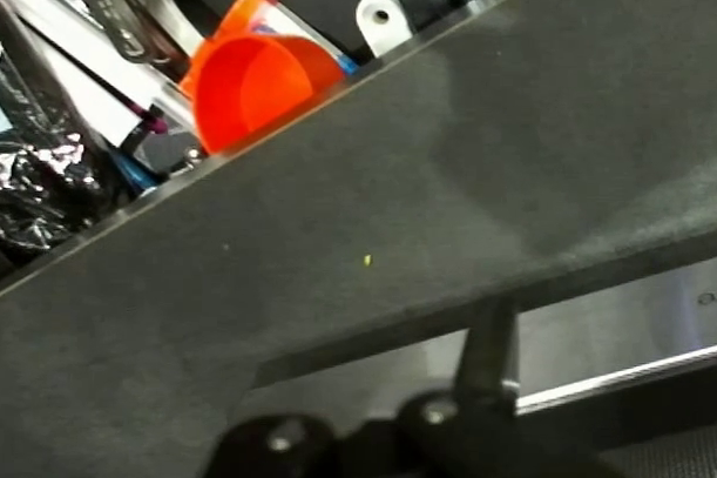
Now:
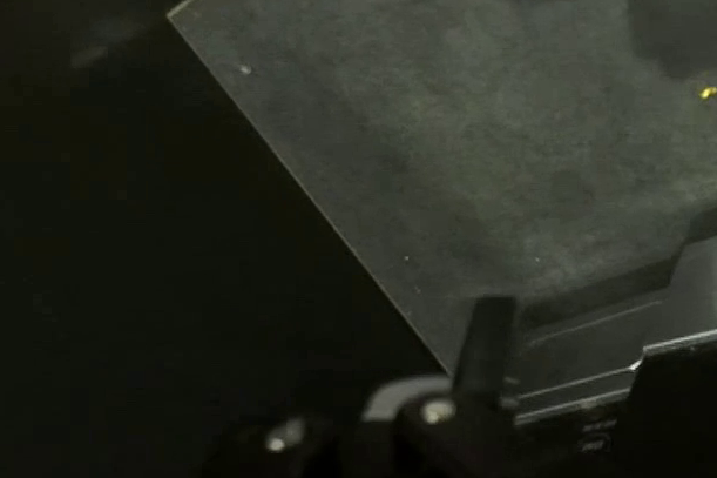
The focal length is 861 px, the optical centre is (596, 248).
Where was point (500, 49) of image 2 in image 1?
[173, 391]
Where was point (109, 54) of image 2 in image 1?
out of view
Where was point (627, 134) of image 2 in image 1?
hidden
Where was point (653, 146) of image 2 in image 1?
hidden
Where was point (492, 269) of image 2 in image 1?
out of view
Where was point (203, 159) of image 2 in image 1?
out of view
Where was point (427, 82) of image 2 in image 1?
[110, 419]
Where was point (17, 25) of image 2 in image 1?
out of view
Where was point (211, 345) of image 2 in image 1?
out of view
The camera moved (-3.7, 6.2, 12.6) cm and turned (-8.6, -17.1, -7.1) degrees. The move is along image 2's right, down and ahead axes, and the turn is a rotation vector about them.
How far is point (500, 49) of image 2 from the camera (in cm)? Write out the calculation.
In image 1: (173, 391)
Lens distortion: small
Without the rotation = (173, 391) rotated by (8.6, 17.1, 7.1) degrees = (456, 220)
Parallax in y = 220 − 49 = 171 px
Pixels from centre = 220 − 248 = -28 px
Depth = (focal length × move down − pixels from centre × move ahead) ÷ parallax = (861 × 6.2 − (-28) × 12.6) ÷ 171 = (5338.2 − (-352.8)) ÷ 171 = 5691 ÷ 171 = 33.3 cm
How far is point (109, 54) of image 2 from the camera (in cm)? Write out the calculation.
In image 1: out of view, so can't triangulate
Depth ≈ 35.6 cm
